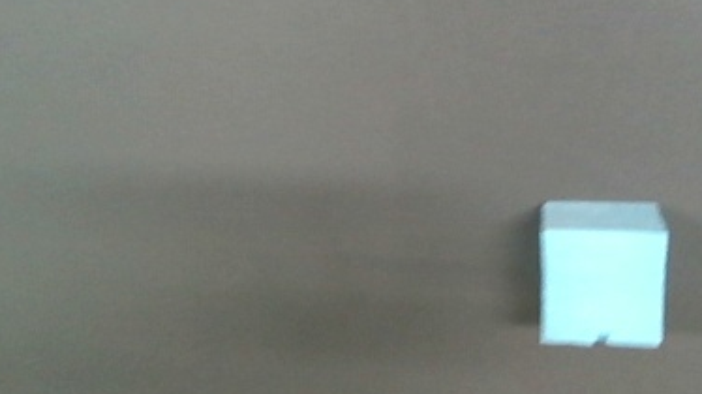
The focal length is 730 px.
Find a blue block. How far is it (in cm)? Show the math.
Pixel: (601, 248)
Edges: (541, 273), (665, 273)
Size in pixels = 665 - 541 = 124 px
True size: about 6.0 cm
Depth = focal length * true size / size in pixels = 730 * 6.0 / 124 = 35.3 cm
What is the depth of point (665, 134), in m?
0.396
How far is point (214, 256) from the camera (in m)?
0.449
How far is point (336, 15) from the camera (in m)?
0.406
